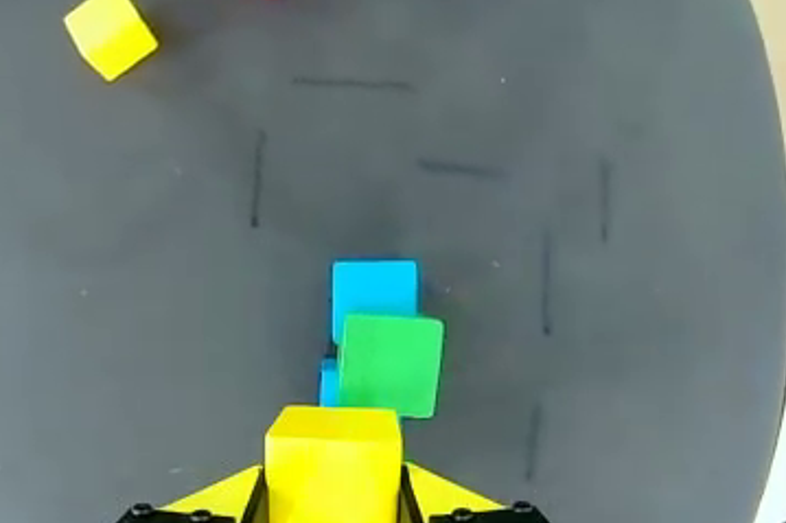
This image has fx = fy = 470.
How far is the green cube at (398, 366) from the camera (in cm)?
13.9
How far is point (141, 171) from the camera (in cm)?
18.6
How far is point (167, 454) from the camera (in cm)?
19.2
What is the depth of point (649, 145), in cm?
19.5
